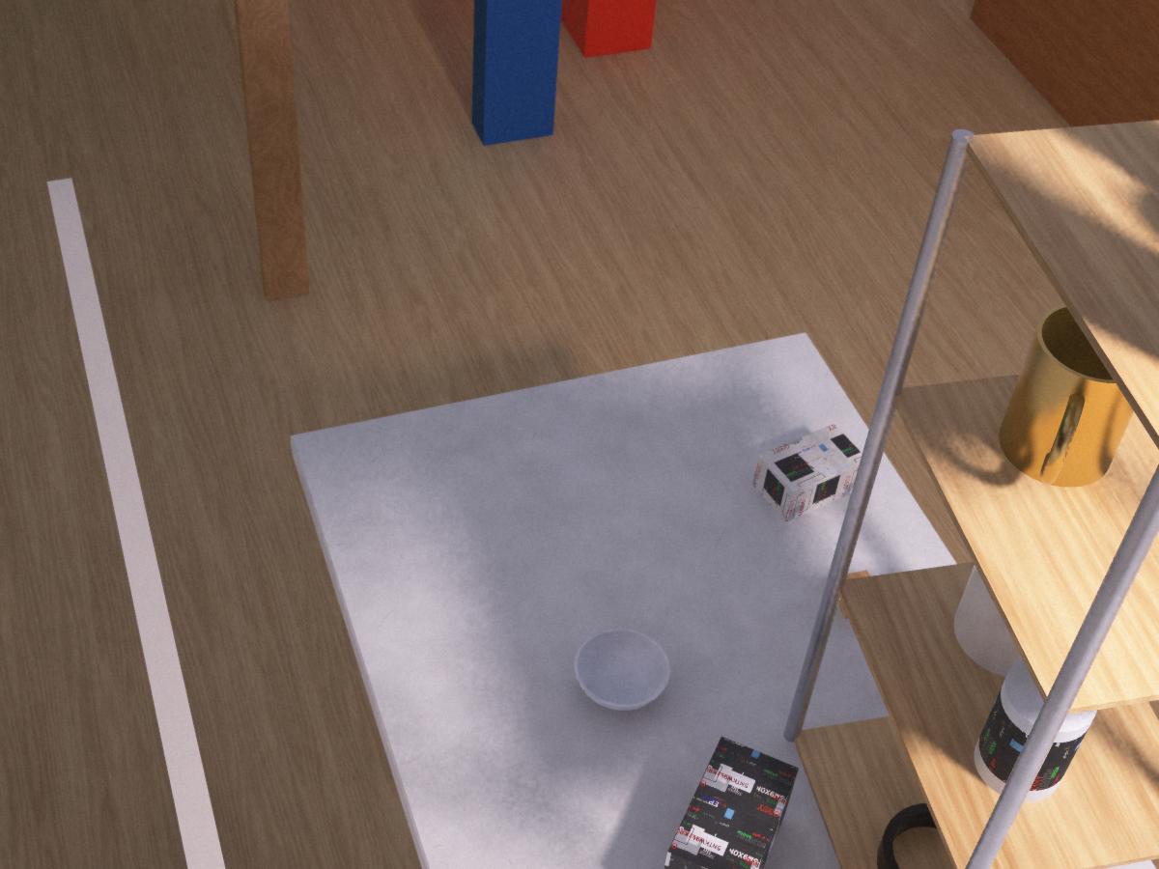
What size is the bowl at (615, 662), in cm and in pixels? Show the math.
True size ≈ 7.9 cm
Endpoints: (590, 637), (652, 699)
Size in the image = sqrt((652 - 590)^2 + (699 - 637)^2) = 88 px
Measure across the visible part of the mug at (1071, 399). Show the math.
True size ≈ 7.4 cm
Endpoints: (1017, 380), (1129, 421)
Size in the image = sqrt((1129 - 1017)^2 + (421 - 380)^2) = 119 px
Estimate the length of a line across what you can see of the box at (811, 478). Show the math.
True size ≈ 7.0 cm
Endpoints: (795, 441), (823, 505)
Size in the image = sqrt((823 - 795)^2 + (505 - 441)^2) = 70 px
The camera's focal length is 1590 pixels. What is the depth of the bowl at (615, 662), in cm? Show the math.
Distance = focal length * true size / size in the image = 1590 * 7.9 / 88 = 142.7 cm
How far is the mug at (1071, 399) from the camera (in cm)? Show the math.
Distance = focal length * true size / size in the image = 1590 * 7.4 / 119 = 98.9 cm
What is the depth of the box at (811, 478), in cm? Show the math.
Distance = focal length * true size / size in the image = 1590 * 7.0 / 70 = 159.0 cm
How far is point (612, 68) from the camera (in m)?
3.225
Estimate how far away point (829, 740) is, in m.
1.396
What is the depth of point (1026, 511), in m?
1.026
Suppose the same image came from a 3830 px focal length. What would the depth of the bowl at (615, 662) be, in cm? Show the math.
Distance = focal length * true size / size in the image = 3830 * 7.9 / 88 = 343.8 cm
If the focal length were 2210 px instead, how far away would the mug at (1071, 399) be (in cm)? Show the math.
Distance = focal length * true size / size in the image = 2210 * 7.4 / 119 = 137.4 cm
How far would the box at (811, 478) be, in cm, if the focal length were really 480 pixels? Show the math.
Distance = focal length * true size / size in the image = 480 * 7.0 / 70 = 48.0 cm
